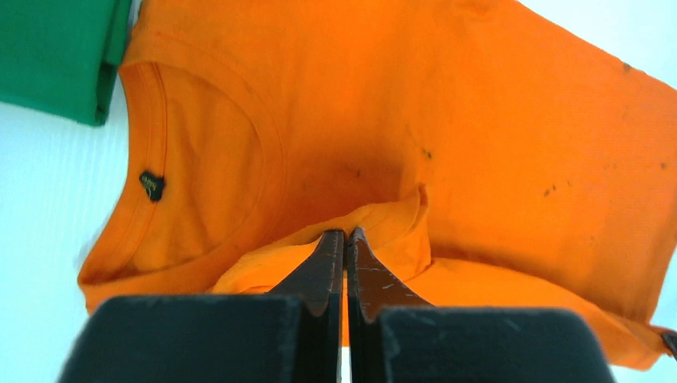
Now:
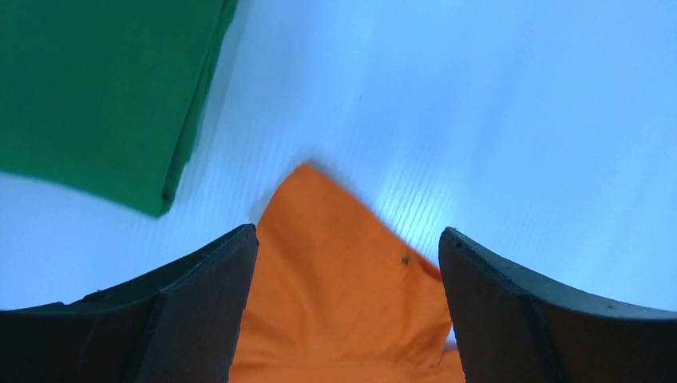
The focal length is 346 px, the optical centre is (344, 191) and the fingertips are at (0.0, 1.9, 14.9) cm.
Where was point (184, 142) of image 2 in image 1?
[114, 48]
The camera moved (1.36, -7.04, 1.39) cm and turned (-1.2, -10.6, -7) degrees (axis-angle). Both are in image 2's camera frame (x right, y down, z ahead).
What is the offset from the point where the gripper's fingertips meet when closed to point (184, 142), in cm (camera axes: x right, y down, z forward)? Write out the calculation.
In image 1: (114, 48)
Lens distortion: small
Without the rotation = (114, 48) rotated by (1.2, 10.6, 7) degrees = (213, 32)
Shift in y = 32 − 142 = -110 px
Pixels from centre = 32 − 191 = -159 px
Depth = (focal length × move down − pixels from centre × move ahead) / shift = (346 × (-7.04) − (-159) × 1.39) / (-110) = (-2435.84 − (-221.01)) / (-110) = -2214.83 / (-110) = 20.1 cm
Right of the camera = (x − centre x) × depth / focal length = (184 − 344) × 20.1 / 346 = -9.3 cm
Down from the camera = (y − centre y) × depth / focal length = (142 − 191) × 20.1 / 346 = -2.8 cm
Offset = (right, down, depth) − fingertips = (-9.3, -2.8, 20.1) − (0.0, 1.9, 14.9) = (-9.3, -4.7, 5.2) cm
If I closed now, would that point be between the fingertips? no
